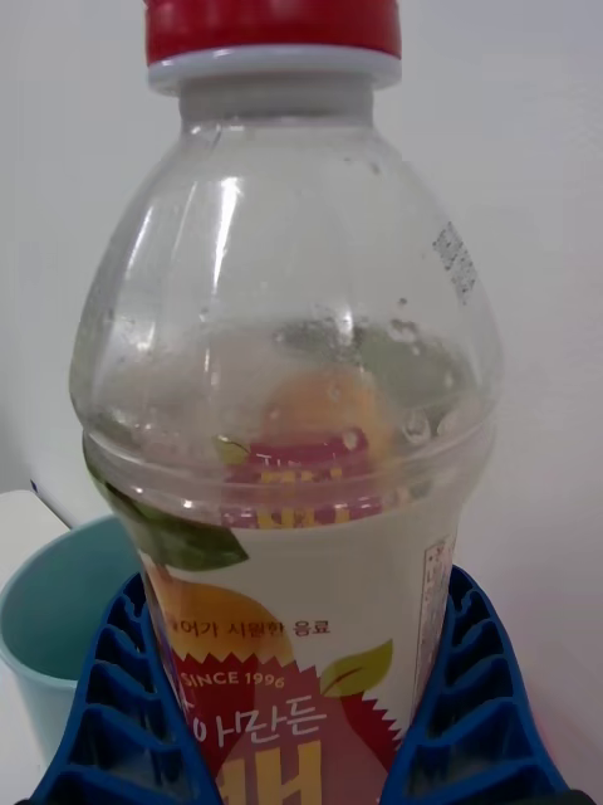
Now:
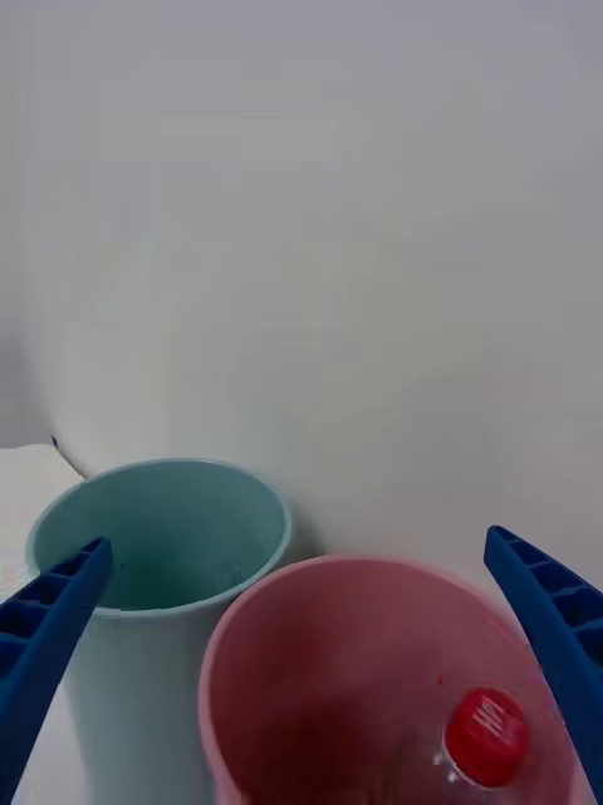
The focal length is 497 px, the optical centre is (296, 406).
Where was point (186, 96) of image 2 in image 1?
[124, 147]
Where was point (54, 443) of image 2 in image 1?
[33, 487]
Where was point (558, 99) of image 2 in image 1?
[470, 147]
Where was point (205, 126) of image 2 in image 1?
[145, 176]
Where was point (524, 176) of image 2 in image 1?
[447, 220]
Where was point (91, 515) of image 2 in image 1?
[58, 576]
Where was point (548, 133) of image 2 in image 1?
[464, 179]
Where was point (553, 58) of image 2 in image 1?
[460, 108]
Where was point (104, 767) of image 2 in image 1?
out of view
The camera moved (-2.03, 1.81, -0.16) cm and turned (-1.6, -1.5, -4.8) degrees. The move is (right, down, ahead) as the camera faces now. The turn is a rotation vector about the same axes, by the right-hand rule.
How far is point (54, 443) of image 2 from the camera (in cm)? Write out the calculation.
In image 1: (33, 487)
Lens distortion: small
Corrected for the turn = (33, 487) rotated by (1.6, 1.5, 4.8) degrees = (45, 451)
Shift in x = 45 - 54 = -9 px, too small to triangulate
Estimated depth ≈ 88.2 cm
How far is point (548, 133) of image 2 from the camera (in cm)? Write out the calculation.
In image 1: (464, 179)
Lens distortion: small
Corrected for the turn = (464, 179) rotated by (1.6, 1.5, 4.8) degrees = (500, 176)
Shift in x = 500 - 548 = -48 px
Pixels from centre = 500 - 296 = 204 px
Depth = (focal length × move right - pixels from centre × move ahead) / shift = (497 × (-2.03) - 204 × (-0.16)) / (-48) = (-1008.91 - (-32.64)) / (-48) = -976.27 / (-48) = 20.3 cm
